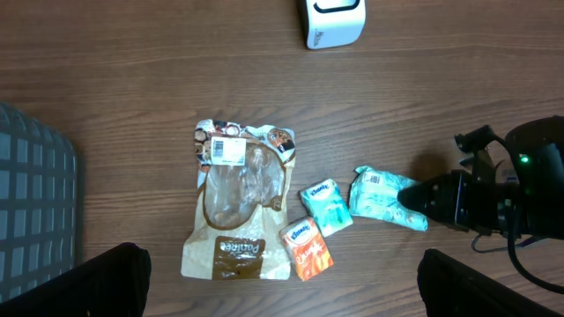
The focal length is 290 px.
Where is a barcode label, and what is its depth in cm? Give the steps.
Position in the image: (227, 146)
Edge pixels: (211, 150), (245, 152)
Apparent span = √((245 − 211)² + (152 − 150)²) = 34 px
Physical span ≈ 4.9 cm
Depth = focal length × physical span / apparent span = 290 × 4.9 / 34 = 41.8 cm
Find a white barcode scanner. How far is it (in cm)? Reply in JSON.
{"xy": [333, 18], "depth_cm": 41.9}
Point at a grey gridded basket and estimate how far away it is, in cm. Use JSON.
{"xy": [38, 154], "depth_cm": 30.8}
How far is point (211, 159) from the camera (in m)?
0.41
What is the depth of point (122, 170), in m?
0.43
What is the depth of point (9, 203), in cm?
26.0
